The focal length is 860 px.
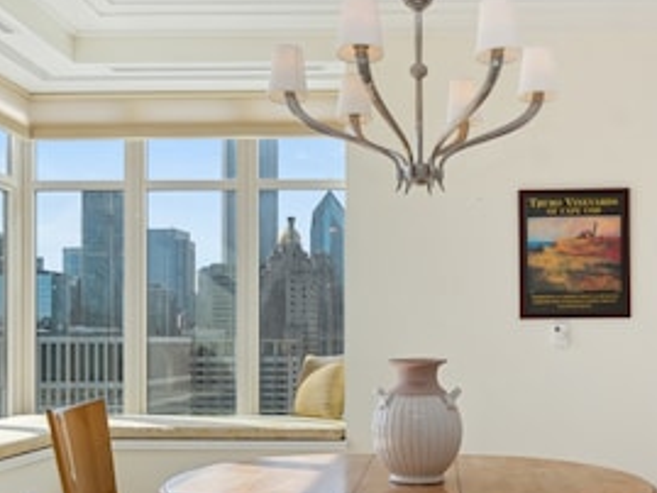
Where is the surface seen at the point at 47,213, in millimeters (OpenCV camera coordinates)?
(-1649, -172, 5394)

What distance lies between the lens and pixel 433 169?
289 centimetres

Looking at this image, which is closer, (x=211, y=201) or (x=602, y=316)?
(x=602, y=316)

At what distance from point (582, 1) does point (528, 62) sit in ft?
5.96

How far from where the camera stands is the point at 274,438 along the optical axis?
4.58m

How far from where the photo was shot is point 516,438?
14.2 feet

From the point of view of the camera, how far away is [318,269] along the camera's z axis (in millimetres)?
5185

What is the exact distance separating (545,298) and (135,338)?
245cm

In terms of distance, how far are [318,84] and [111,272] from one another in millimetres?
1676

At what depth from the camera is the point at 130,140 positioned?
5376 millimetres

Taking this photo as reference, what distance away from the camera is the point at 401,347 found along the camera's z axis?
4.48 m

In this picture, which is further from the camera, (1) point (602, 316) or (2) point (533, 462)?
(1) point (602, 316)

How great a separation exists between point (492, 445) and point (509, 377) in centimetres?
37

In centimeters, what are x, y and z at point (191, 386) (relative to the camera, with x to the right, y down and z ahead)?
(-81, 86, 521)

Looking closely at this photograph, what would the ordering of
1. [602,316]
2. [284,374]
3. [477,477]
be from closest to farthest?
[477,477] → [602,316] → [284,374]

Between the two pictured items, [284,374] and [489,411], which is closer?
[489,411]

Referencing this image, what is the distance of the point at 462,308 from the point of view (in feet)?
14.6

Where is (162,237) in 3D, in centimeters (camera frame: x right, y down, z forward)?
(-98, -3, 533)

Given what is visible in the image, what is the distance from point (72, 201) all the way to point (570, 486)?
3880mm

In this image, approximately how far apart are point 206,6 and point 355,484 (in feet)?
9.26

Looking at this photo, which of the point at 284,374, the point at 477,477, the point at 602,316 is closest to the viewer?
the point at 477,477

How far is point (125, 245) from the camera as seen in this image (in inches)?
210

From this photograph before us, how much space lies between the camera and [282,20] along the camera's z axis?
456 cm
